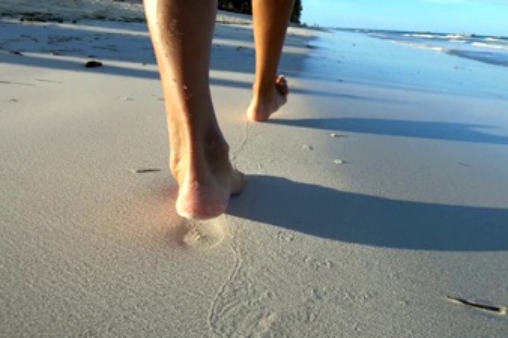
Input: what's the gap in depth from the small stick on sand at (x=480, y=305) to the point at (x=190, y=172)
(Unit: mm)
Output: 165
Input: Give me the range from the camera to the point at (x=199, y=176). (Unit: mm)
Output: 1028
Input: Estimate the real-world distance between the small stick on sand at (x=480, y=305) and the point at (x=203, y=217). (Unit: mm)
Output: 428
